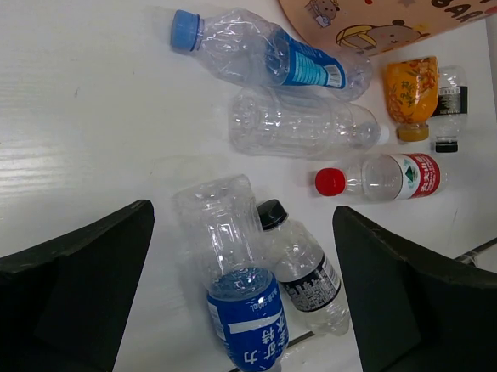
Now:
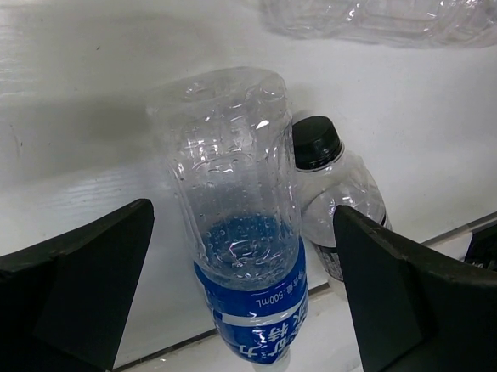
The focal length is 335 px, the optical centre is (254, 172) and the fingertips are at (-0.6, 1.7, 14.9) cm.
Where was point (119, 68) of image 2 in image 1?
[161, 182]
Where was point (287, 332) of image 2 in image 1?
[274, 337]
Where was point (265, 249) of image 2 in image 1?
[250, 269]
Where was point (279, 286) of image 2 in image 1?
[262, 295]
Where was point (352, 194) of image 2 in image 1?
[299, 242]
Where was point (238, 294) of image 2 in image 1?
[237, 304]
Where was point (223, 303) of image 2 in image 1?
[229, 315]
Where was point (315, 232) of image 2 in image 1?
[281, 271]
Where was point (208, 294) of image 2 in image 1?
[219, 316]
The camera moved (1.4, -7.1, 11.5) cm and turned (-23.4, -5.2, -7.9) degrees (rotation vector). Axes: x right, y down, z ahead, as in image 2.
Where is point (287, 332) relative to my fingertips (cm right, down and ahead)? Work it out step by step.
In image 1: (274, 337)
Lens distortion: small
With the camera's turn undone = (274, 337) rotated by (23.4, 5.2, 7.9) degrees = (290, 192)
Disparity in y = 192 − 332 = -140 px
Pixels from centre = 192 − 172 = 20 px
Depth = (focal length × move down − pixels from centre × move ahead) ÷ disparity = (335 × (-7.1) − 20 × 11.5) ÷ (-140) = (-2378.5 − 230) ÷ (-140) = -2608.5 ÷ (-140) = 18.6 cm
Right of the camera = (x − centre x) × depth ÷ focal length = (287 − 254) × 18.6 ÷ 335 = 1.8 cm
Down from the camera = (y − centre y) × depth ÷ focal length = (332 − 172) × 18.6 ÷ 335 = 8.9 cm
From the fingertips = (right, down, depth) − fingertips = (1.8, 8.9, 18.6) − (-0.6, 1.7, 14.9) = (2.4, 7.2, 3.7) cm
Is that point where the fingertips would close? no
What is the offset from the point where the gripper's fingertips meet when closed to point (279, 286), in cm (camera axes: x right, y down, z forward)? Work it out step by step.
In image 1: (262, 295)
Lens distortion: small
With the camera's turn undone = (262, 295) rotated by (23.4, 5.2, 7.9) degrees = (285, 156)
Disparity in y = 156 − 286 = -130 px
Pixels from centre = 156 − 172 = -16 px
Depth = (focal length × move down − pixels from centre × move ahead) ÷ disparity = (335 × (-7.1) − (-16) × 11.5) ÷ (-130) = (-2378.5 − (-184)) ÷ (-130) = -2194.5 ÷ (-130) = 16.9 cm
Right of the camera = (x − centre x) × depth ÷ focal length = (279 − 254) × 16.9 ÷ 335 = 1.3 cm
Down from the camera = (y − centre y) × depth ÷ focal length = (286 − 172) × 16.9 ÷ 335 = 5.8 cm
From the fingertips = (right, down, depth) − fingertips = (1.3, 5.8, 16.9) − (-0.6, 1.7, 14.9) = (1.9, 4.1, 2.0) cm
Is that point where the fingertips would close? no
